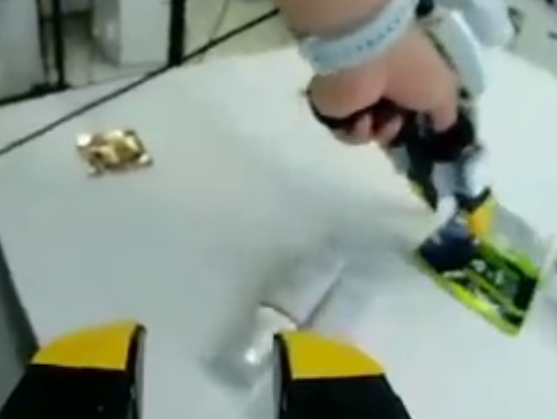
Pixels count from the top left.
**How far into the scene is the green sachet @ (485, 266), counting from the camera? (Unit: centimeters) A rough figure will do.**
35 cm from the camera.

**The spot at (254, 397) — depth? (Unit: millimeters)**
241 mm from the camera.

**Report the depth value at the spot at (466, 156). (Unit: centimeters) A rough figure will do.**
I'd say 29 cm.

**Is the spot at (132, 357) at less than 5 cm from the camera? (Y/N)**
N.

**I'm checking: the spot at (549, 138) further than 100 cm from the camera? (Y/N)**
N.

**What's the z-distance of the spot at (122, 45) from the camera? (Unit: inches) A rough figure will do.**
Somewhere near 71 in.

